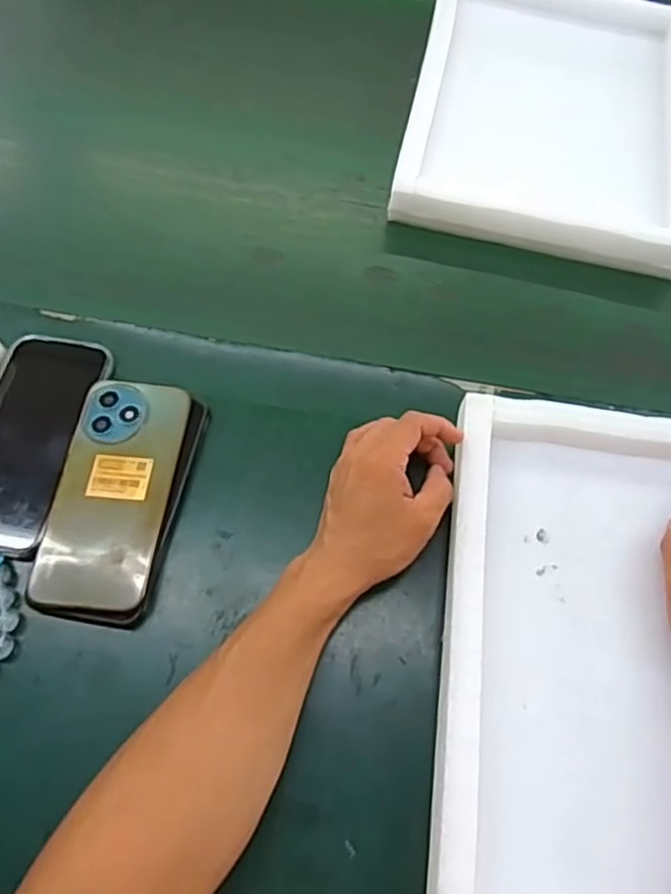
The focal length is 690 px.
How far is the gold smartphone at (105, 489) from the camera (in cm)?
47.9
